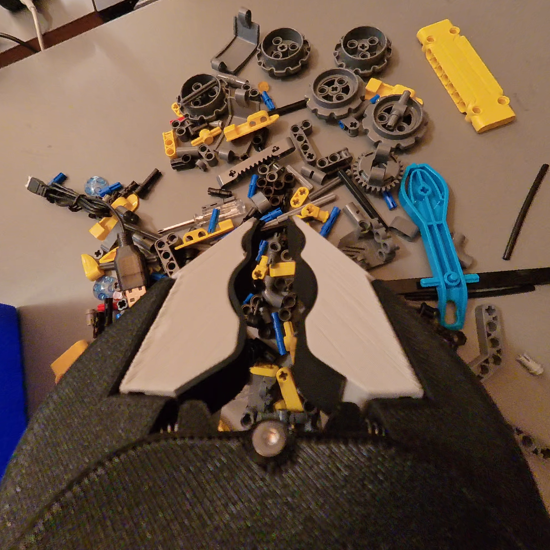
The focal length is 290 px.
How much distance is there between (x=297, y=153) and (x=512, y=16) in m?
0.18

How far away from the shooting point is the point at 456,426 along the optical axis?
6.1 cm

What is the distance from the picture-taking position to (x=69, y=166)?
0.716ft

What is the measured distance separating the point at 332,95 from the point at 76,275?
0.21 meters

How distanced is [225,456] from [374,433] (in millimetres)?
30

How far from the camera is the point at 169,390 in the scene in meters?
0.07

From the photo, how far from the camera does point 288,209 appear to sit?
0.613ft

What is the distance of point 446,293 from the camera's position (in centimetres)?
15.5

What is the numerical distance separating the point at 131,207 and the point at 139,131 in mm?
66

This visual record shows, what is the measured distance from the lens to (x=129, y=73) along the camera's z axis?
230mm

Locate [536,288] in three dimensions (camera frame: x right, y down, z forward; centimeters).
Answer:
(14.1, 0.6, 15.9)

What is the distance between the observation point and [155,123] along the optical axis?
0.22 metres

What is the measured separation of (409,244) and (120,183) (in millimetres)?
202

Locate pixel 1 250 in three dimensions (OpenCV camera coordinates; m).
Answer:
(-0.198, -0.019, 0.210)

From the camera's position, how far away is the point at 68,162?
21.9 centimetres

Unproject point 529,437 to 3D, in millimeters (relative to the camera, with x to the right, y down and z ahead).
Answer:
(118, 74, 143)

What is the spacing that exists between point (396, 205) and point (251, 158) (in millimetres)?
96

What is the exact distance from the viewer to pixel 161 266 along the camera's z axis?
0.19m
